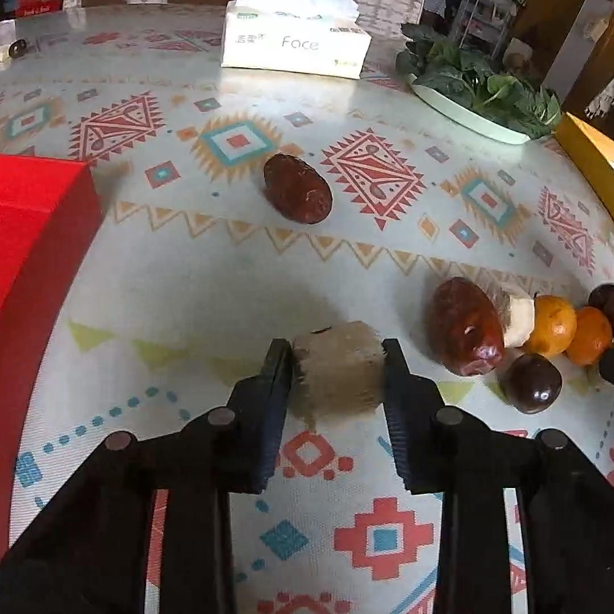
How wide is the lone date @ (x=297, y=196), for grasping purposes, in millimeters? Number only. 28
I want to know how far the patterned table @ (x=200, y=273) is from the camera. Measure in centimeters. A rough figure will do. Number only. 14
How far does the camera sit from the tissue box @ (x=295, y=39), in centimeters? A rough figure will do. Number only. 27
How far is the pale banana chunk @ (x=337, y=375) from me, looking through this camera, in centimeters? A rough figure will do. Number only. 11
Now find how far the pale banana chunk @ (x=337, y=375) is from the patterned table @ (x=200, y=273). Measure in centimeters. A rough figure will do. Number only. 8
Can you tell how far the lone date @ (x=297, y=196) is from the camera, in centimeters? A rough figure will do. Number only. 16
